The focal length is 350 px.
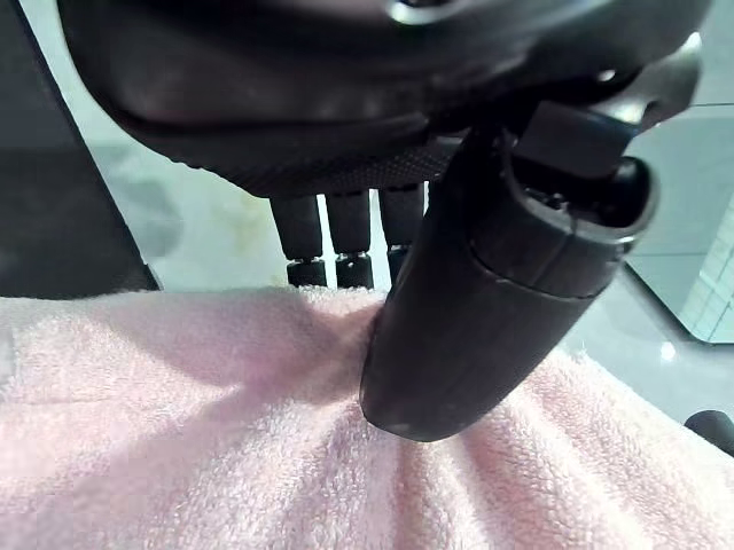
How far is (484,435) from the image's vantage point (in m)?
0.09

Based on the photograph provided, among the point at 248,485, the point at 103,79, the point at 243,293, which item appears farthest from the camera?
the point at 243,293

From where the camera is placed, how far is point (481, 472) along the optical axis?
84 millimetres

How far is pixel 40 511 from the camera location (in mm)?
83

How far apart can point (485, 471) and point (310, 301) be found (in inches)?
2.59

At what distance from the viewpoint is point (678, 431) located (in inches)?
4.00

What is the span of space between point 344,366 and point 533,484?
5.4 centimetres

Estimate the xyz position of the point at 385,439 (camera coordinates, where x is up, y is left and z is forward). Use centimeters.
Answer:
(-3.6, 0.0, 8.5)

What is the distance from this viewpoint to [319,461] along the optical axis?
0.267 ft

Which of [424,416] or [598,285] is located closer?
[598,285]

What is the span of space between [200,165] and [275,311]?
0.05m

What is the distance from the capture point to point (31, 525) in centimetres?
8.2

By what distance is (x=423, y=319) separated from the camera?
7.0cm

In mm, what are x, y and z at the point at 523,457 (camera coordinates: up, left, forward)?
(-41, -34, 85)

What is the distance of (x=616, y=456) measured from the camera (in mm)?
89

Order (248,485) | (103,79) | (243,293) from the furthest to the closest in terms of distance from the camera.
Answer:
(243,293), (248,485), (103,79)

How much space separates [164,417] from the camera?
0.289 ft

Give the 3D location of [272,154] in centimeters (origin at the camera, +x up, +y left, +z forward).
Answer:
(2.6, 2.2, 6.6)

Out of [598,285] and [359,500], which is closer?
[598,285]

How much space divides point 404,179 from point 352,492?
0.07m

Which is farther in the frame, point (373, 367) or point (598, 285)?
point (373, 367)
